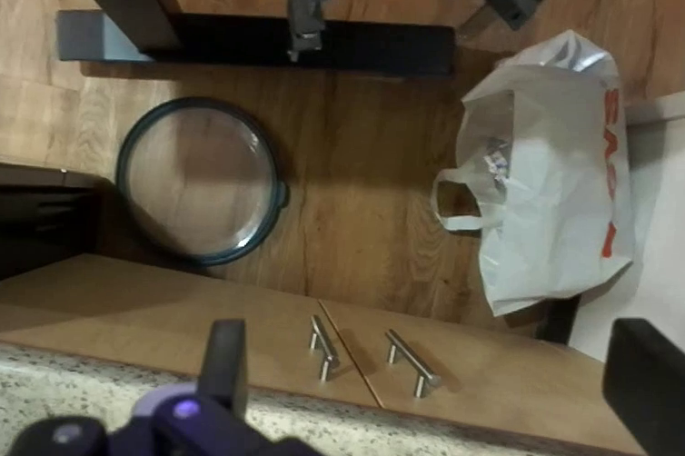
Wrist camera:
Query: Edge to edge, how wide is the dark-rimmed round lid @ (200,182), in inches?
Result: 11.7 in
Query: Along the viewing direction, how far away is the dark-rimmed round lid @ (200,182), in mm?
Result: 1264 mm
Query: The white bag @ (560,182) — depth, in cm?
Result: 102.4 cm
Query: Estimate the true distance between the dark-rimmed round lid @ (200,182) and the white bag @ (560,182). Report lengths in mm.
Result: 640 mm
